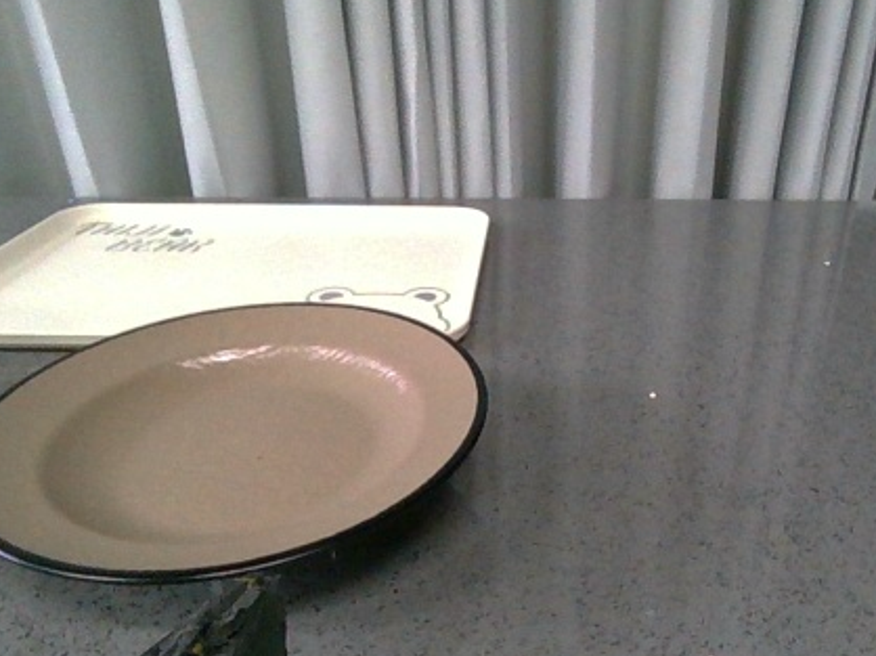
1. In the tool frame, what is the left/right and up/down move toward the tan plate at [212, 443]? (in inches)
left by 6 in, down by 6 in
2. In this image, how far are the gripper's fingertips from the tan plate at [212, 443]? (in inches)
13 in
